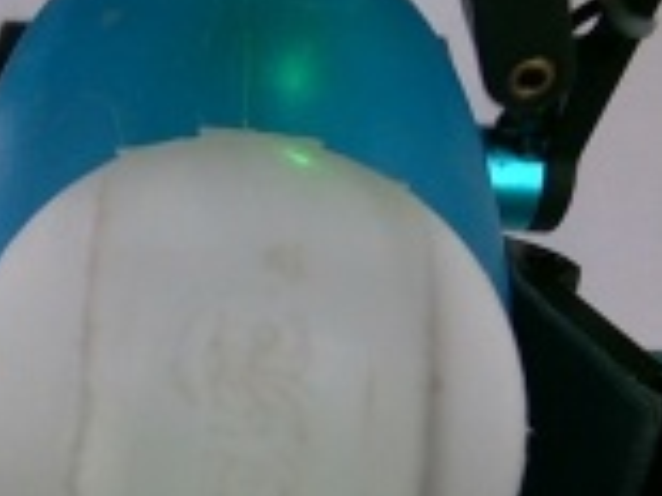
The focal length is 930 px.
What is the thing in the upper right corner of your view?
It is a black mechanical linkage with a brass-coloured ring at a joint, probably part of your gripper.
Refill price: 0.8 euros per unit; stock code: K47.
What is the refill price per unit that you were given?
The refill price is 0.8 euros per unit.
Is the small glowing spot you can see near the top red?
No, it's green.
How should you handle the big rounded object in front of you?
Grip it evenly on opposite sides, since its curved surface could slip.
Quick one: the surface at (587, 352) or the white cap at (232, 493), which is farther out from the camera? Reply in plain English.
Given the white cap at (232, 493) and the surface at (587, 352), the farther one from the lens is the surface at (587, 352).
